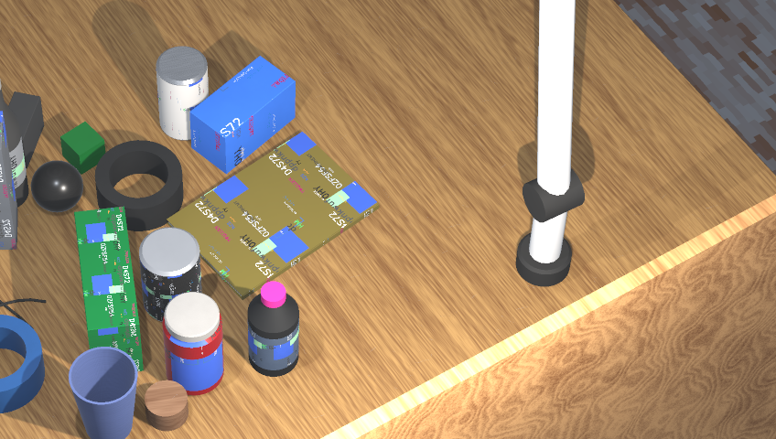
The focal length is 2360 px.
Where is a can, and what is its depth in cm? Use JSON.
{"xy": [180, 89], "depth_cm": 302.6}
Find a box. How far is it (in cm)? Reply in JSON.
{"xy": [242, 114], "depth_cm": 304.6}
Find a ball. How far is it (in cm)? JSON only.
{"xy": [57, 186], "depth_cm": 298.9}
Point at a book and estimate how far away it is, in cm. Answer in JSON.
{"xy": [274, 214], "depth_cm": 303.8}
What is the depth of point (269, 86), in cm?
307.6
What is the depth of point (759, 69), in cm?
411.3
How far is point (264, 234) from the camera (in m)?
3.02
